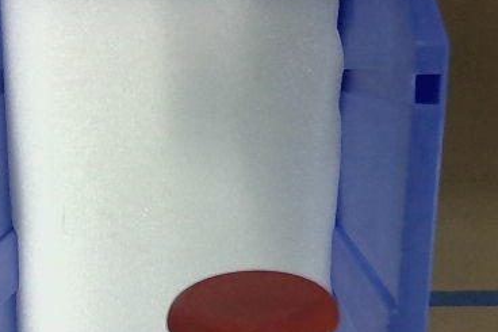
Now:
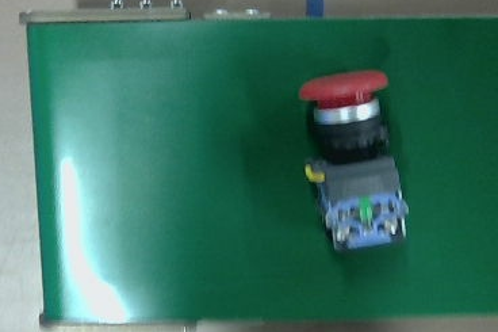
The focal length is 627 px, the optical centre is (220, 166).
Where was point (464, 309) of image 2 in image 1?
out of view
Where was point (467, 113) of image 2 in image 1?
out of view
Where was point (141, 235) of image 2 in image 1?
out of view
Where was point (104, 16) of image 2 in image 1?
out of view
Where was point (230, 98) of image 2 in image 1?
out of view
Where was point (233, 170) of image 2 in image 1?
out of view
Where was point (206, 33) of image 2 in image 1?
out of view
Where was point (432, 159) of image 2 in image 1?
out of view
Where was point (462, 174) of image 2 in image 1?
out of view
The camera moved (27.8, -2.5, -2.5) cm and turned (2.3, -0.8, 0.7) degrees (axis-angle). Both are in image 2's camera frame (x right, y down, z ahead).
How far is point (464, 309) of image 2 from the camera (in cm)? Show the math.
Same point in image 1: out of view, so can't triangulate
Depth ≈ 31.8 cm
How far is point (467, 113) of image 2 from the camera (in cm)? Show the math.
Same point in image 1: out of view, so can't triangulate
Depth ≈ 30.7 cm
